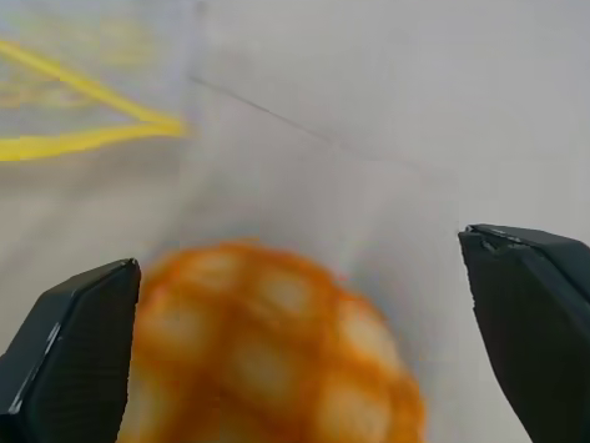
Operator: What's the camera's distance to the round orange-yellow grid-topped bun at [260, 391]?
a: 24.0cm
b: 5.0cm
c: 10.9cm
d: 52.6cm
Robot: c: 10.9cm
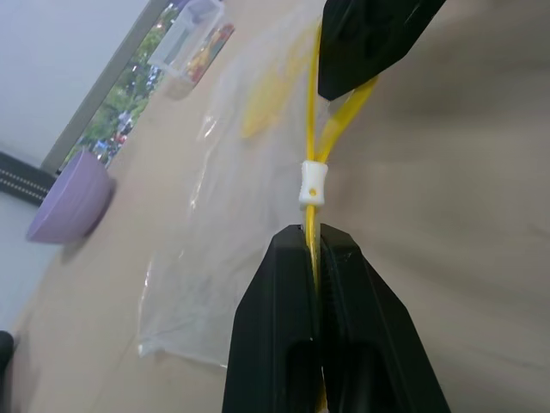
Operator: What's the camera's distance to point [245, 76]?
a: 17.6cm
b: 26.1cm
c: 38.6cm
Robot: b: 26.1cm
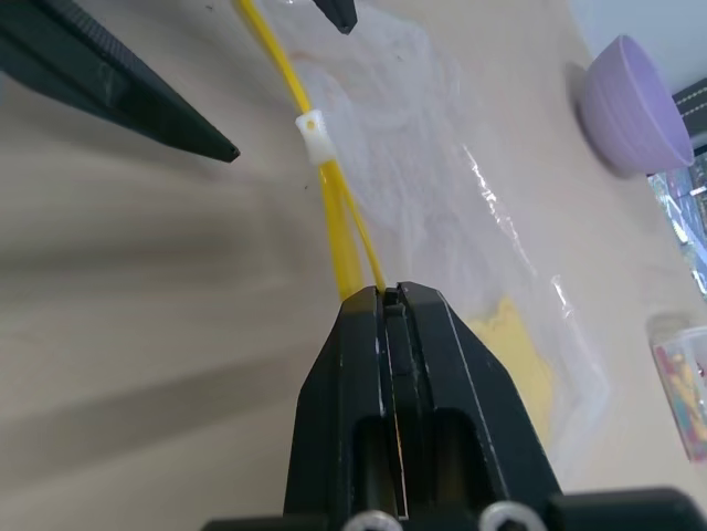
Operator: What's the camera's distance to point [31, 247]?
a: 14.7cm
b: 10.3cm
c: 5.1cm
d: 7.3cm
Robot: b: 10.3cm
